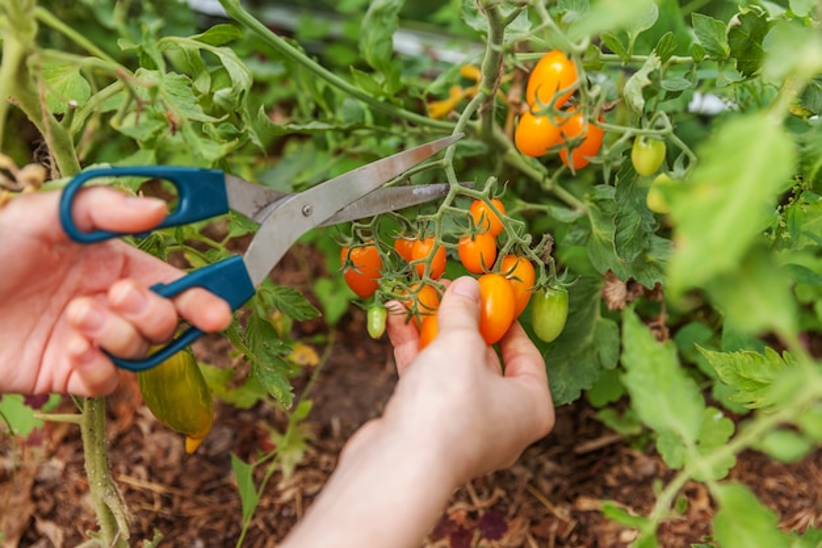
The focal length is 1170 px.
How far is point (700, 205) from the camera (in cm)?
42.6
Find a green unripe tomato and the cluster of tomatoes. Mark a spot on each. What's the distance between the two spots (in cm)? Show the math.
Green unripe tomato: at (179, 397), depth ≈ 64.1 cm
Cluster of tomatoes: at (477, 260), depth ≈ 62.1 cm
Gap in the image plane ≈ 17.8 cm
Depth gap = 64.1 - 62.1 = 2.0 cm
Straight-line distance = √(gap in the image plane² + depth gap²) = √(17.8² + 2.0²) = 17.9 cm
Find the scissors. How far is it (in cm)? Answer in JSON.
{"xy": [264, 213], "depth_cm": 59.1}
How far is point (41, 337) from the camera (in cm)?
60.1
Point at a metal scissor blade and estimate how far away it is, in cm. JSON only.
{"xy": [324, 205], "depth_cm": 60.2}
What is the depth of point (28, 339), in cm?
60.0
